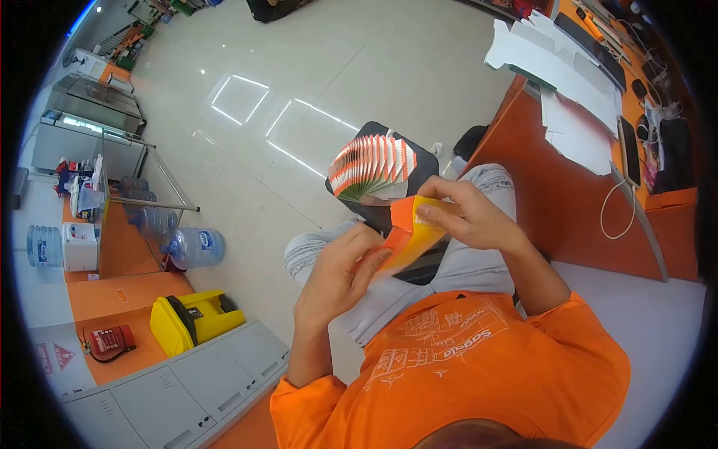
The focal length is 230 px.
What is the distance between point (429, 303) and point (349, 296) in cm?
30.2

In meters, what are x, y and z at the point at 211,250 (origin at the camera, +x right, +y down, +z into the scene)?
(-0.963, 0.152, 1.210)

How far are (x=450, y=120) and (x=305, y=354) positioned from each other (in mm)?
1527

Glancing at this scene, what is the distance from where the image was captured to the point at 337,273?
9.74 inches

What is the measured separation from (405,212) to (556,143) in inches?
11.36

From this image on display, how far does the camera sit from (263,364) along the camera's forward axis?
36.09 inches

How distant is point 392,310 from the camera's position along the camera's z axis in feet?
1.740

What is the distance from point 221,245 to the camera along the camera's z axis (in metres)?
1.322

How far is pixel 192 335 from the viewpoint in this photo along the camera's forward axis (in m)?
0.813

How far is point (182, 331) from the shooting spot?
0.771m

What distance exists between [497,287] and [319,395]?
1.405ft

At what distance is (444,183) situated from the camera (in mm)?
253

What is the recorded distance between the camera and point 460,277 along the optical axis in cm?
52.2

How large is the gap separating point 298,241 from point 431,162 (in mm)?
452

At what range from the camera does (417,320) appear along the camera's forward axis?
0.436 m

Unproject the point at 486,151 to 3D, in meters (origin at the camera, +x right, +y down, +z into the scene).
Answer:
(0.362, -0.223, 0.583)

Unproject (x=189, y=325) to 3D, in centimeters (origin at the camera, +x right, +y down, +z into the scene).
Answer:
(-89.7, 50.7, 83.6)

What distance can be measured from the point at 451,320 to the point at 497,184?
1.129 ft
